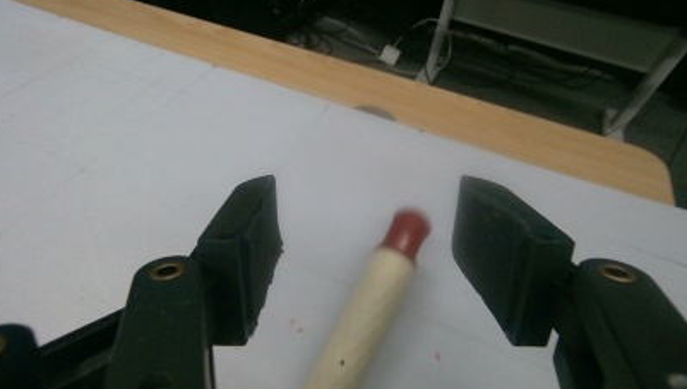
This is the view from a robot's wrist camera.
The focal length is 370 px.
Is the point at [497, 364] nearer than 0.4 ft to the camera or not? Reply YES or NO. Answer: NO
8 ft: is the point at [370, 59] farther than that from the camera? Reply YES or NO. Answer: NO
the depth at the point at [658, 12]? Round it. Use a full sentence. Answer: The depth of the point at [658, 12] is 4 ft.
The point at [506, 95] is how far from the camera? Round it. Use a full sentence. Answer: The depth of the point at [506, 95] is 5 ft.
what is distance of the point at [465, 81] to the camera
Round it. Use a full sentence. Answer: The depth of the point at [465, 81] is 5 ft.
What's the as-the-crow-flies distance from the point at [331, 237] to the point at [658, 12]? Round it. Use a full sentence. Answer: The distance separating the point at [331, 237] and the point at [658, 12] is roughly 5 ft.
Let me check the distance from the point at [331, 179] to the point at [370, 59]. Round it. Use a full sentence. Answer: A string stretched from the point at [331, 179] to the point at [370, 59] would measure 5 ft.
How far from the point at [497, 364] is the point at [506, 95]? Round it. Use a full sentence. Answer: A string stretched from the point at [506, 95] to the point at [497, 364] would measure 5 ft.
